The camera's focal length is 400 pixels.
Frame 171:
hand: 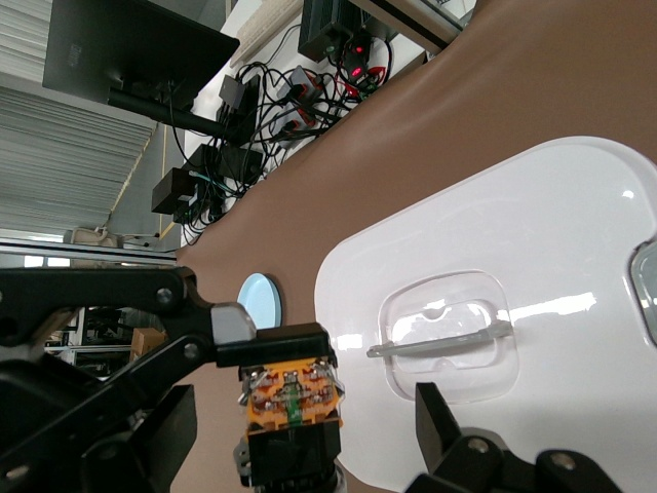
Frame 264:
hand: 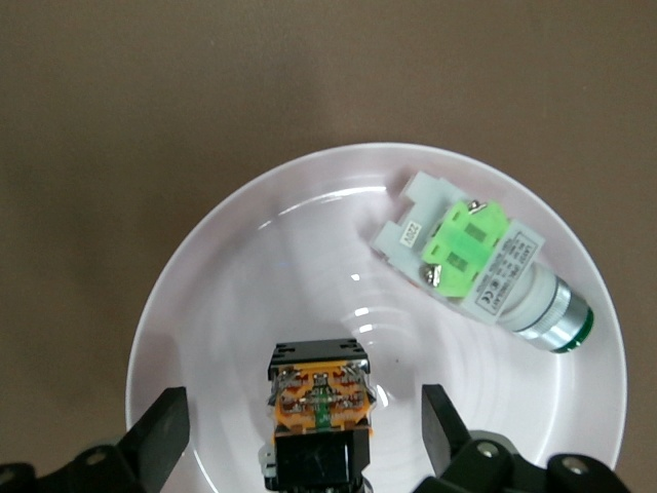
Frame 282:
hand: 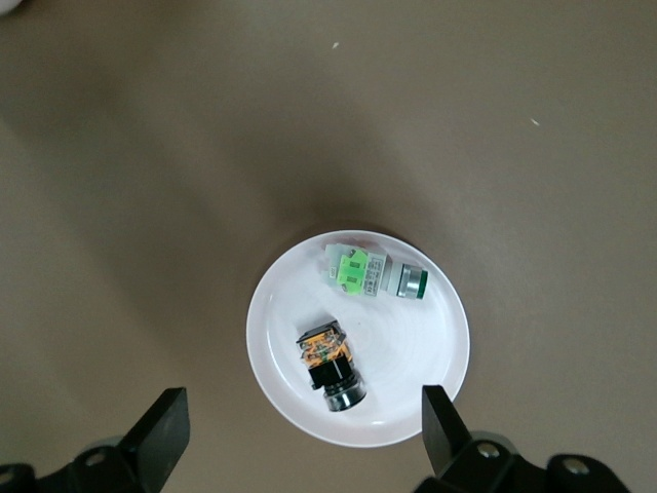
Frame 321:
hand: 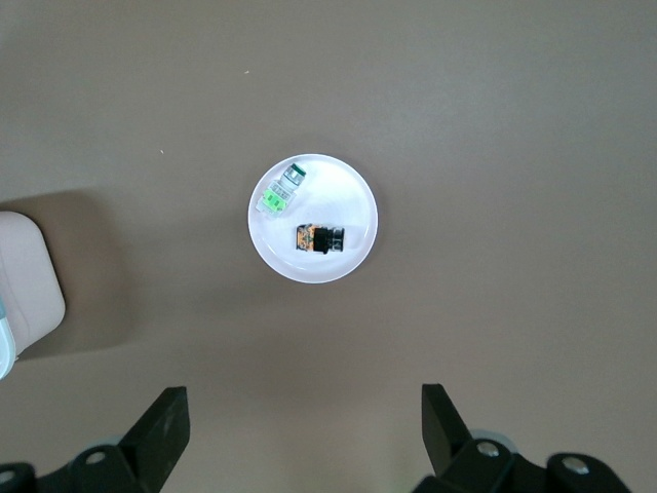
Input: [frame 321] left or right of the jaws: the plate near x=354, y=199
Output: The plate near x=354, y=199 is positioned to the gripper's right.
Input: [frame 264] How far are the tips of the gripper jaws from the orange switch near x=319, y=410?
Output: The distance separating the orange switch near x=319, y=410 from the fingertips is 3.4 cm.
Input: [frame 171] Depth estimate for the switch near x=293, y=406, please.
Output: Along the camera's viewing axis, the switch near x=293, y=406 is 12.8 cm out.
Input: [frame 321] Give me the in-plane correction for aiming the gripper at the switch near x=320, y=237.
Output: In the wrist camera view, aligning the jaws with the switch near x=320, y=237 takes a move of 0.0 cm to the right and 2.8 cm up.
